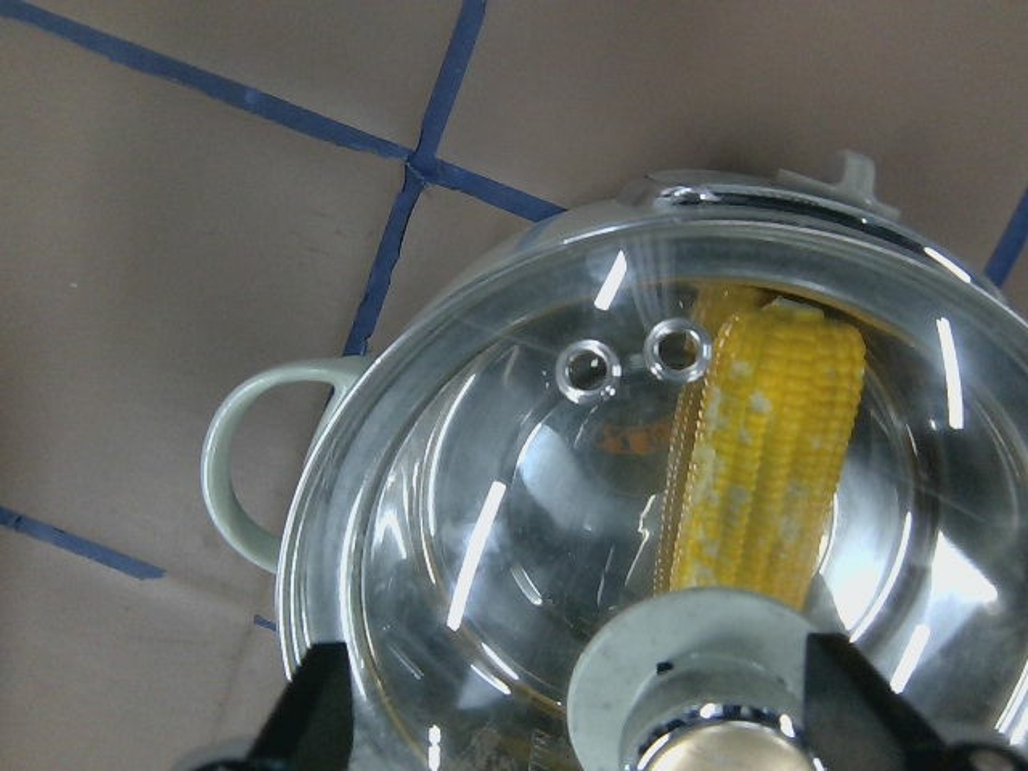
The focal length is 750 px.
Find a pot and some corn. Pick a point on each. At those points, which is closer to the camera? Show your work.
Pot: at (473, 526), depth ≈ 30.3 cm
Corn: at (783, 386), depth ≈ 23.1 cm
Compare the depths: 23.1 < 30.3
Closer to the camera: corn
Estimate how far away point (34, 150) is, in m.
0.333
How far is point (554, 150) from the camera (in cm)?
31.3
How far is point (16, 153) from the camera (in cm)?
33.4
